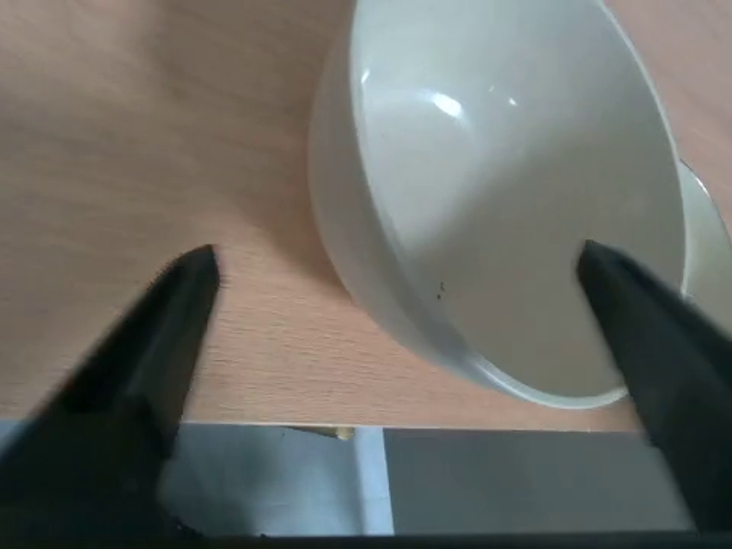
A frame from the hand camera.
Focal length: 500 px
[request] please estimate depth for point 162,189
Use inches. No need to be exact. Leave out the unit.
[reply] 5
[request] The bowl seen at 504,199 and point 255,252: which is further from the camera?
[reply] bowl seen at 504,199
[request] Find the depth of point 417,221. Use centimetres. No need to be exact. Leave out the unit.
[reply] 18
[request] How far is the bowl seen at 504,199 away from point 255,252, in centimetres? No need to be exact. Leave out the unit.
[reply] 10
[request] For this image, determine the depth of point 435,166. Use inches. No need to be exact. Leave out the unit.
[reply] 7
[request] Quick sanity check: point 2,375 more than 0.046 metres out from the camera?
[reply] yes
